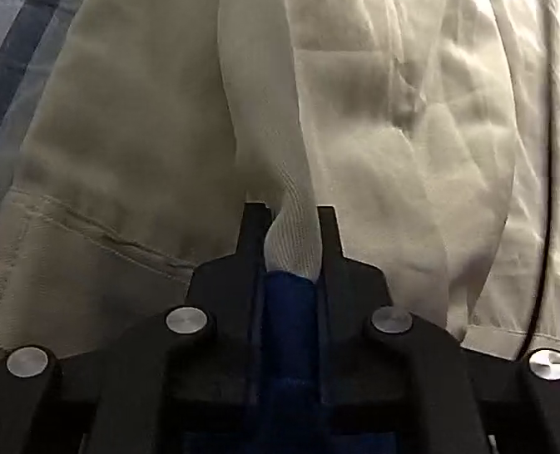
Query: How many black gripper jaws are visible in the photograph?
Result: Two jaws
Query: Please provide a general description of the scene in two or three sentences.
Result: Beige fabric with stitched seams fills most of the view, and a raised fold of it runs down towards a black gripper at the bottom. A blue section is visible in the middle of the gripper, which also bears round silver fasteners. A dark, thin line resembling a cable runs down the right side, and some blue patterned material appears in the upper left corner.
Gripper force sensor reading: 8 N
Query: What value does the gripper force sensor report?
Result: 8 N
Query: Give the depth of the point at (525, 108) relative to the camera. (in m) Digits only.
Result: 0.327
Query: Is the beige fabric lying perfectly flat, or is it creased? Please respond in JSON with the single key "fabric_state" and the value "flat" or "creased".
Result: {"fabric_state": "creased"}
